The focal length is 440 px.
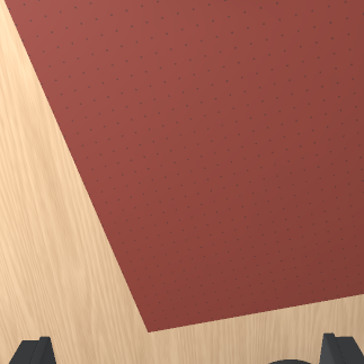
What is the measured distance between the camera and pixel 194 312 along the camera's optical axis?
0.487m

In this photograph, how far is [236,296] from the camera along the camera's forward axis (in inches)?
18.66

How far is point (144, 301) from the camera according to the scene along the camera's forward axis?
479 mm

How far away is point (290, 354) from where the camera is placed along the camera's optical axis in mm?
518

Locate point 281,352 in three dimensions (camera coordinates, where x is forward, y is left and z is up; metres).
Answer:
(0.516, -0.113, -0.194)

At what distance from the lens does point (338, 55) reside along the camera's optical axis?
343mm

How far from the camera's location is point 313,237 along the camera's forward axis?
0.433 metres

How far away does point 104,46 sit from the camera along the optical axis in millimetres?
342

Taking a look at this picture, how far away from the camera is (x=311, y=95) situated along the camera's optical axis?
36.0cm

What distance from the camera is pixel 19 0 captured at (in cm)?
32.5
